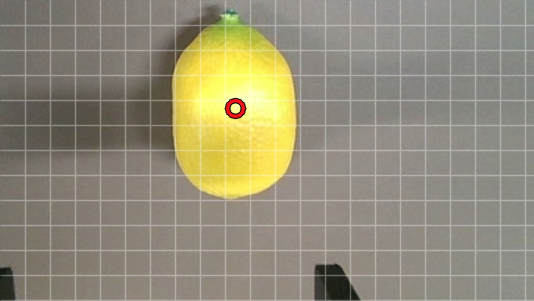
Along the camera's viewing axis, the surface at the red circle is 8.5 inches out.
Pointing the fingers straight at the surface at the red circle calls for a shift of 1.0 inches to the right and 1.7 inches up.
